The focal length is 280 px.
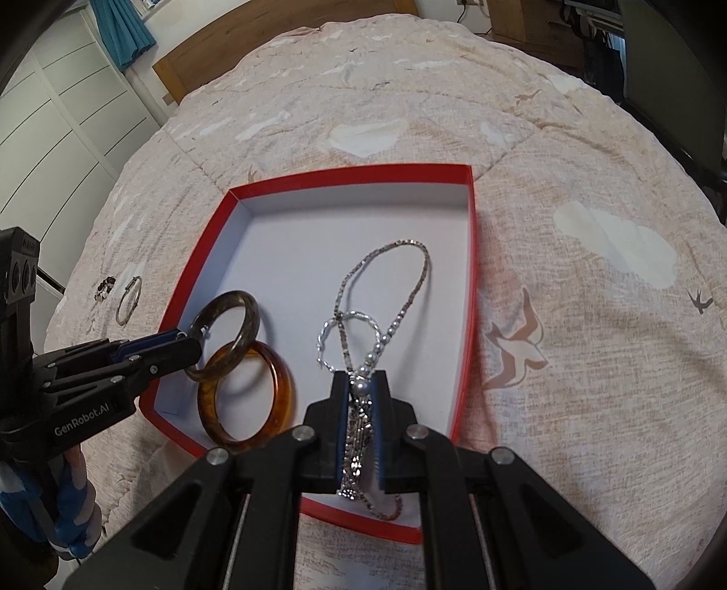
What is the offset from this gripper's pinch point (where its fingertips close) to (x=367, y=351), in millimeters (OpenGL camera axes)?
(4, 10, -31)

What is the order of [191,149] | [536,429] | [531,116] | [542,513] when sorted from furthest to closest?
1. [191,149]
2. [531,116]
3. [536,429]
4. [542,513]

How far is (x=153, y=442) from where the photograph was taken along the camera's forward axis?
16.3 centimetres

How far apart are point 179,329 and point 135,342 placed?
38 millimetres

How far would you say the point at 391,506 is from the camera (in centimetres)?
11.3

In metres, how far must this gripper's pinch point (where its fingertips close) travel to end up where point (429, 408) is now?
0.039

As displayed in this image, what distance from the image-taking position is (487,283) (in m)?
0.149

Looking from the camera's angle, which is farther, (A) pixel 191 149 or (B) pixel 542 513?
(A) pixel 191 149

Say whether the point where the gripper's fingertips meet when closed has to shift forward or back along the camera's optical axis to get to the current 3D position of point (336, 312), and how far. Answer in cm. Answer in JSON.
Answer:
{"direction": "forward", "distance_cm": 4.7}

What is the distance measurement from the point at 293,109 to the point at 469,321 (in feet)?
1.601

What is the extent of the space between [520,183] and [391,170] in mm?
101

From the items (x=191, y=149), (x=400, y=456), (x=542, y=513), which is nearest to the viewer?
(x=542, y=513)

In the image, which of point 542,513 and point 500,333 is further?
point 500,333

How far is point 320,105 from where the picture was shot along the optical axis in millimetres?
379

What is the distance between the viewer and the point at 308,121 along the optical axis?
347 millimetres

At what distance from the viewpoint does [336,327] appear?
172 millimetres

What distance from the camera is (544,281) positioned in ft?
0.442

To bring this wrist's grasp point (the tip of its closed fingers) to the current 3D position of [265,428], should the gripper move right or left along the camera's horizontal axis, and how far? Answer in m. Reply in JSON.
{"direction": "left", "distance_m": 0.057}

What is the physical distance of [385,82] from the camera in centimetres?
36.9

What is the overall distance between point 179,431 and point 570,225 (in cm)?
29.5

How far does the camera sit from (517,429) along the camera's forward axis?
108 mm

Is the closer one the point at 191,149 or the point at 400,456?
the point at 400,456

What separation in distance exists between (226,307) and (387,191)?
0.497ft

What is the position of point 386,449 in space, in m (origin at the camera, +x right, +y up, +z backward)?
(0.008, -0.044, -0.077)

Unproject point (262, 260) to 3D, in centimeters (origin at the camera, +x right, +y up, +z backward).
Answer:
(-7.9, 3.7, -21.7)

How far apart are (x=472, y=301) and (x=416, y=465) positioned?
79 mm

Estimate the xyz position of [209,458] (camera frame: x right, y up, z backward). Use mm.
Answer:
(-43, -44, -64)
